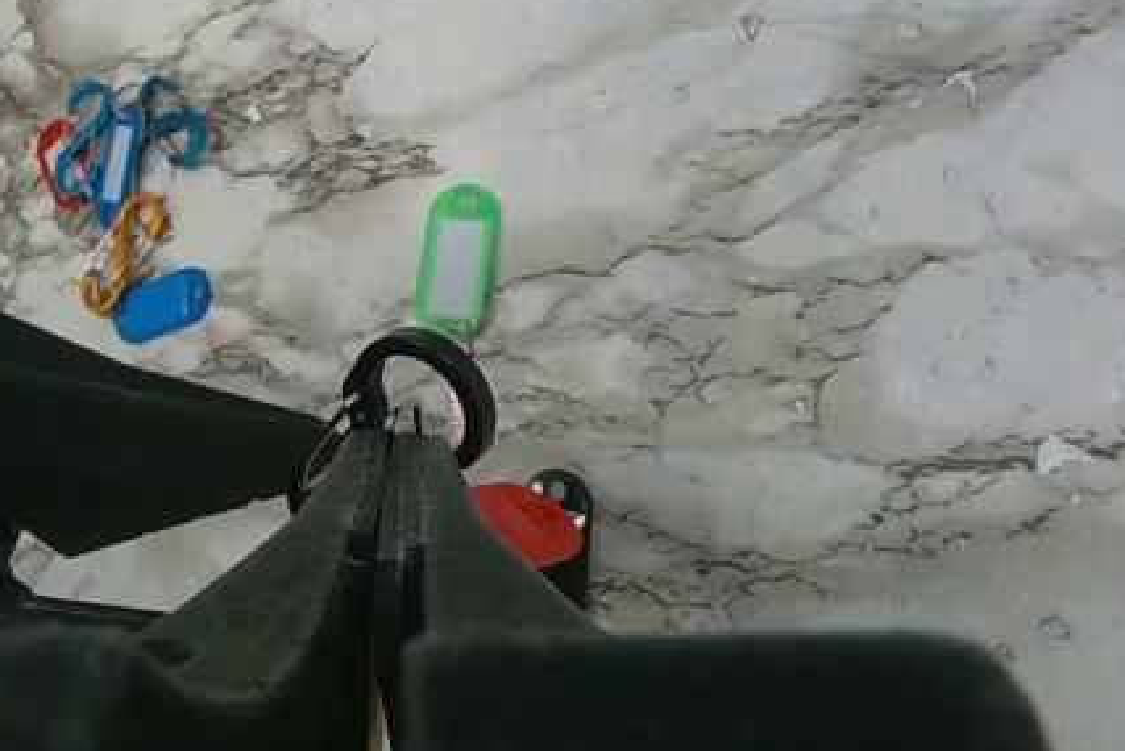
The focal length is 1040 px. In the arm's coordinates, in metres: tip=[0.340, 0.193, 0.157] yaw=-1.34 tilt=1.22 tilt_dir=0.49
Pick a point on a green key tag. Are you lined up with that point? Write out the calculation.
Green key tag: at (465, 225)
Where the gripper would land if lowered straight down: (725, 513)
Error right in the picture ≈ -0.071 m
Error up in the picture ≈ 0.091 m
Picture right, in the arm's axes = (cos(yaw), sin(yaw)) = (cos(-1.34), sin(-1.34)) = (0.229, -0.973)
Picture up, in the arm's axes = (-sin(yaw), cos(yaw)) = (0.973, 0.229)
Move = error right × picture right + error up × picture up = -0.071 × (0.229, -0.973) + 0.091 × (0.973, 0.229) = (0.072, 0.090) m
Goal = tip + move = (0.340, 0.193) + (0.072, 0.090) = (0.412, 0.283) m
Length of the move = √(0.072² + 0.090²) = 0.115 m
Lined up (within 0.02 m)? 0.115 ≥ 0.02, so no
